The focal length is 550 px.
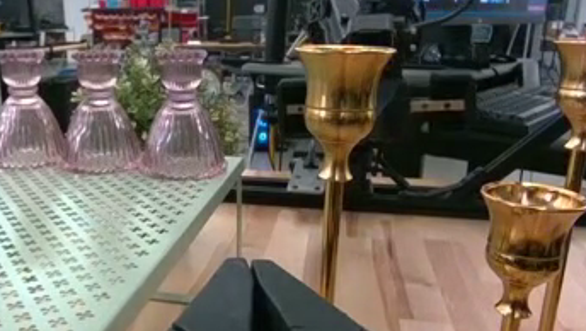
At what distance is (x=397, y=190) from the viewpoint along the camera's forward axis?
77.5cm

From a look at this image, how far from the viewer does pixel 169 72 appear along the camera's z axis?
16.45 inches

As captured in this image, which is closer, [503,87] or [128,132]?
[128,132]

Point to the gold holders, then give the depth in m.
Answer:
(343, 113), 0.189 m

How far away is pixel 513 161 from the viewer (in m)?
0.732

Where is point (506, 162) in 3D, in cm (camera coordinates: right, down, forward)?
(25.9, -0.2, 73.3)

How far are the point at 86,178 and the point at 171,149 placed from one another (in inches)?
2.77

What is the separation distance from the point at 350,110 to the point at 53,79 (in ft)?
1.231

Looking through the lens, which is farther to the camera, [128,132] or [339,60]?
[128,132]

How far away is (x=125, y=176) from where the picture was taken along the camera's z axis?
0.414m

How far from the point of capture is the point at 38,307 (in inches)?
8.46

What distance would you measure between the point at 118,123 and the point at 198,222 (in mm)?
143

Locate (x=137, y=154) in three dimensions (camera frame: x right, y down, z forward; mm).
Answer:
(-127, -9, 437)

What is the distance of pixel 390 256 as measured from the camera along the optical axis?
2.012 feet

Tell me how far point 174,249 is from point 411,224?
457 mm

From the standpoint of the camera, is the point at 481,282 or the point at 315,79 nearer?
the point at 315,79

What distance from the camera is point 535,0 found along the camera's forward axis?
4.050ft

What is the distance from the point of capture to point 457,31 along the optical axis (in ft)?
3.563
